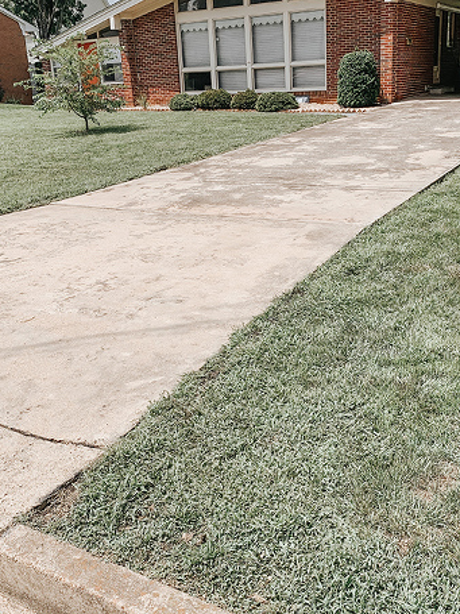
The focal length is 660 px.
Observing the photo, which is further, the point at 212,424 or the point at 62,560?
the point at 212,424

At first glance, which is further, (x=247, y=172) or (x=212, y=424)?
(x=247, y=172)

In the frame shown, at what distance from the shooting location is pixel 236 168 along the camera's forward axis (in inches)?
325

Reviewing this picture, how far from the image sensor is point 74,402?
9.03 feet

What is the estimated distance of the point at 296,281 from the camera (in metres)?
3.97

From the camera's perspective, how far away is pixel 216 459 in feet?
7.51

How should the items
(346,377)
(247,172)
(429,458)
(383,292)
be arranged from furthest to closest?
1. (247,172)
2. (383,292)
3. (346,377)
4. (429,458)

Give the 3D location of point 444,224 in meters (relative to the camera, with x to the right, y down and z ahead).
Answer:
(1.64, -0.63, 4.99)

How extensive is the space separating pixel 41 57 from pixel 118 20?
849 centimetres

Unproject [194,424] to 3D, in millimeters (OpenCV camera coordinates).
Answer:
(-132, 443, 2511)

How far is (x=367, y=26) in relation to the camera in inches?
635

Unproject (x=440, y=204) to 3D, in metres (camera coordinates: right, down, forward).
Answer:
(1.81, -0.88, 5.60)

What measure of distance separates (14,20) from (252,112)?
1892 cm

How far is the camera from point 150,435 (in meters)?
2.46

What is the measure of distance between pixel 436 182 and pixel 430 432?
4.72 meters

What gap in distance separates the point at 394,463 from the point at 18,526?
1.21 meters

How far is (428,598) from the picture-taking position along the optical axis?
5.47ft

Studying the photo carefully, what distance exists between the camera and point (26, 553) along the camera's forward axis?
6.38ft

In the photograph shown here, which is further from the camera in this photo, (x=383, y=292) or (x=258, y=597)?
(x=383, y=292)

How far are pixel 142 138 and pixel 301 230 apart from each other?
268 inches

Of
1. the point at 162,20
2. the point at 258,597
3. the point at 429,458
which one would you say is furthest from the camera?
the point at 162,20

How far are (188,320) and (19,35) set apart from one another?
1209 inches

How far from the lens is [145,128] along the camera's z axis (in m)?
12.7
